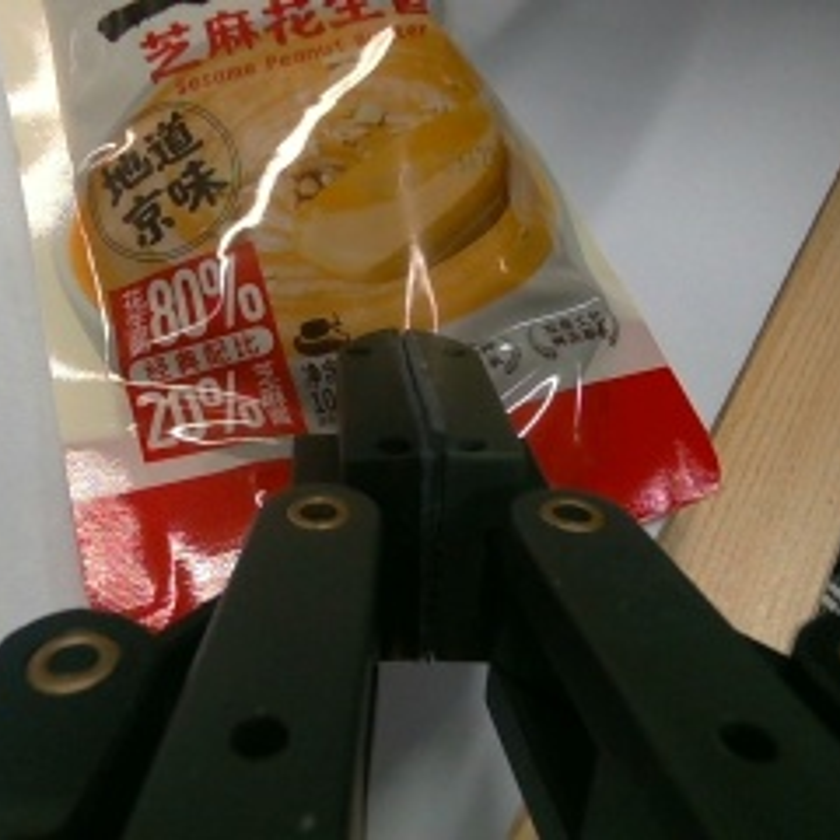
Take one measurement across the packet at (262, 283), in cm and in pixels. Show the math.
Real size: about 8.6 cm
Opposite edges: (46, 318), (582, 233)
Size in the image = sqrt((582 - 46)^2 + (318 - 233)^2) = 543 px
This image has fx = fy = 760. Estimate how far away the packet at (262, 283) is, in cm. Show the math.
Distance from the camera = focal length * real size / size in the image = 760 * 8.6 / 543 = 12.0 cm
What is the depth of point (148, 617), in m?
0.090
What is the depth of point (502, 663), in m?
0.079
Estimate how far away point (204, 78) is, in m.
0.123
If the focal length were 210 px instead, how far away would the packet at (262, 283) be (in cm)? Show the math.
Distance from the camera = focal length * real size / size in the image = 210 * 8.6 / 543 = 3.3 cm
